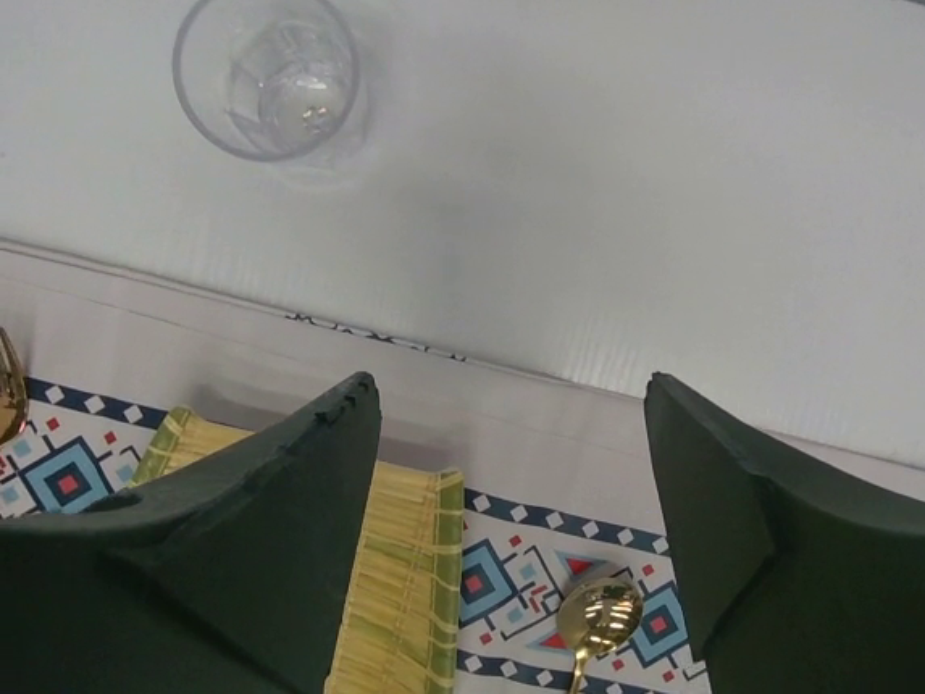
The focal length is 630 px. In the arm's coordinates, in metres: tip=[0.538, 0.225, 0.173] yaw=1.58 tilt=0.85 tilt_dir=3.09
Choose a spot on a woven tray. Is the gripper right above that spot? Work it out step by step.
Woven tray: pixel (399, 625)
Where the gripper would land: (494, 338)
Gap right in the picture ≈ -0.044 m
Gap up in the picture ≈ -0.129 m
Picture right, in the arm's axes = (cos(yaw), sin(yaw)) = (cos(1.58), sin(1.58)) = (-0.009, 1.000)
Picture up, in the arm's axes = (-sin(yaw), cos(yaw)) = (-1.000, -0.009)
Move = gap right × picture right + gap up × picture up = -0.044 × (-0.009, 1.000) + (-0.129) × (-1.000, -0.009) = (0.129, -0.043) m
New position = tip + move = (0.538, 0.225) + (0.129, -0.043) = (0.667, 0.182) m
Length of the move = √(0.129² + (-0.043)²) = 0.136 m
Lined up (within 0.02 m)? 0.136 ≥ 0.02, so no
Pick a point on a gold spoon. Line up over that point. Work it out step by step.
Gold spoon: pixel (601, 614)
Where the gripper would land: (494, 338)
Gap right in the picture ≈ 0.049 m
Gap up in the picture ≈ -0.127 m
Picture right, in the arm's axes = (cos(yaw), sin(yaw)) = (cos(1.58), sin(1.58)) = (-0.009, 1.000)
Picture up, in the arm's axes = (-sin(yaw), cos(yaw)) = (-1.000, -0.009)
Move = gap right × picture right + gap up × picture up = 0.049 × (-0.009, 1.000) + (-0.127) × (-1.000, -0.009) = (0.127, 0.050) m
New position = tip + move = (0.538, 0.225) + (0.127, 0.050) = (0.665, 0.275) m
Length of the move = √(0.127² + 0.050²) = 0.136 m
Lined up already (within 0.02 m)? 0.136 ≥ 0.02, so no
